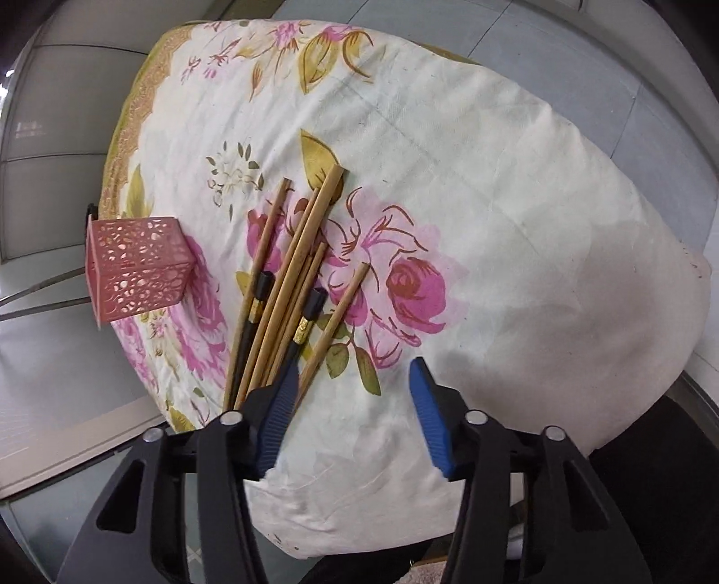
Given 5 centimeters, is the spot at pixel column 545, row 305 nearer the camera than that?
No

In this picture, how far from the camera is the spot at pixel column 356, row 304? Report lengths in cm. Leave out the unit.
15.8

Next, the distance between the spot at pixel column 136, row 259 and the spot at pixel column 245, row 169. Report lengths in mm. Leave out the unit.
120

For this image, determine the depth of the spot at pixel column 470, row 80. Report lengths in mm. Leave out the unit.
99

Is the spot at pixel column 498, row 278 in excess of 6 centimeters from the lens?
Yes

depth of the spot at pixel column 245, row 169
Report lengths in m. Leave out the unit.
0.180

